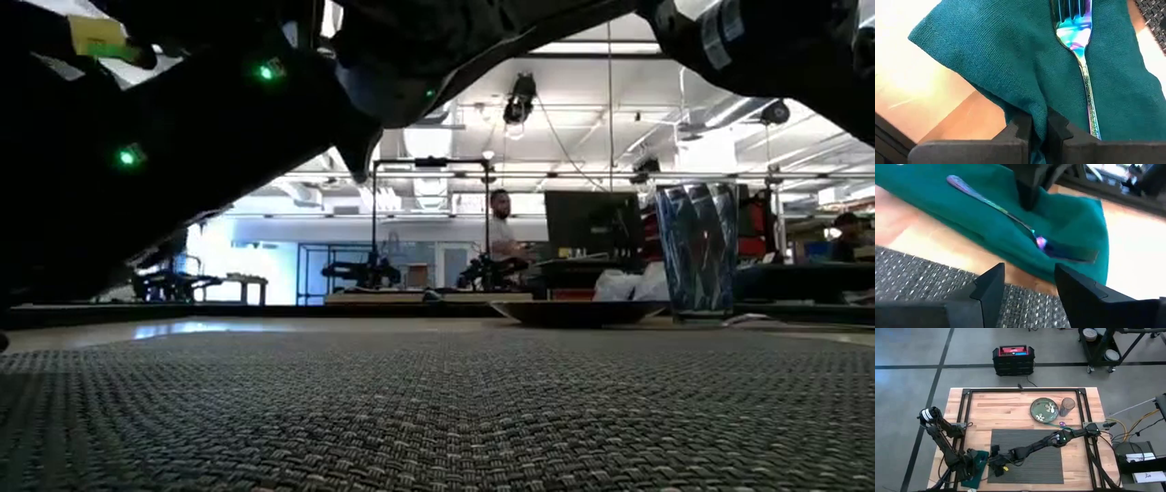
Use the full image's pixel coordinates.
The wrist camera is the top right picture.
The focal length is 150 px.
the iridescent fork seen at (x=1079, y=59) side relative to gripper (left/right): Right.
end effector to the iridescent fork seen at (x=1079, y=59) axial: 0.6 centimeters.
